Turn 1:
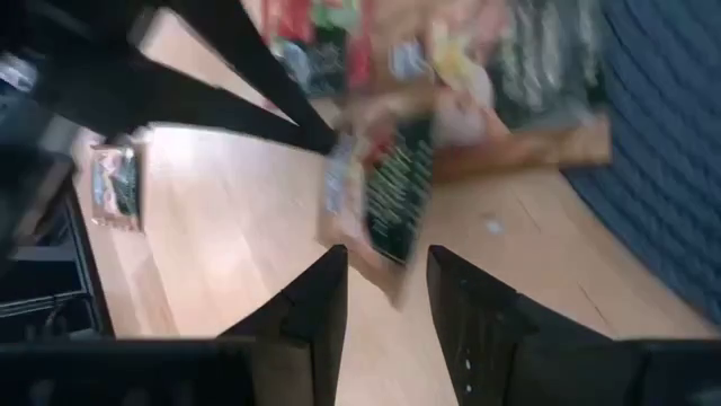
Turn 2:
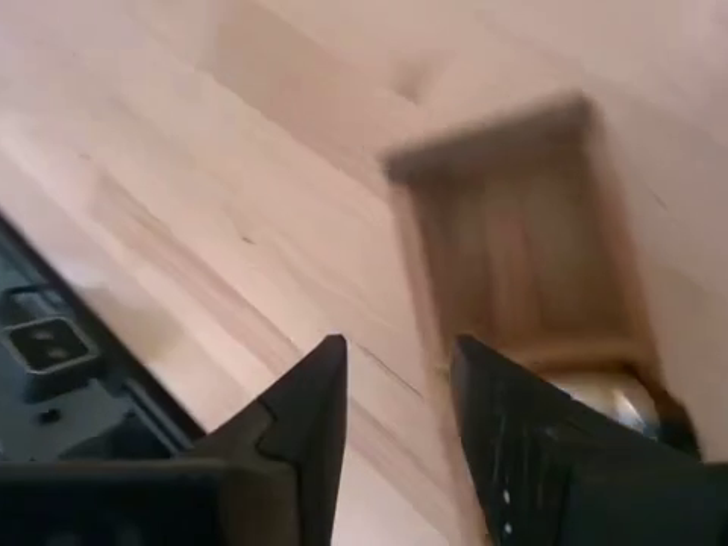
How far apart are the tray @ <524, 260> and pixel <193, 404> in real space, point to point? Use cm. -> 22.3 cm.
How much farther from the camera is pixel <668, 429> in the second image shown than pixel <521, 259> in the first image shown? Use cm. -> 2.7 cm.
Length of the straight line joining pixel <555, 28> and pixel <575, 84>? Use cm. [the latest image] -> 2.5 cm.
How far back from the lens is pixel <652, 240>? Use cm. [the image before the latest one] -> 9.7 cm.
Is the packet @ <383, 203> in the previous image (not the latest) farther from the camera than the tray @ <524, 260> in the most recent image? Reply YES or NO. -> NO.
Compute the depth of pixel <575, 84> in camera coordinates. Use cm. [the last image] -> 20.3 cm.
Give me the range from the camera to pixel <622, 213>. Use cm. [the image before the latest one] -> 10.0 cm.
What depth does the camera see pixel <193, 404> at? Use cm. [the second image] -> 31.3 cm.
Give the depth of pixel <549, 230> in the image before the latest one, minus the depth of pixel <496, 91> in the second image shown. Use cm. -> -10.6 cm.
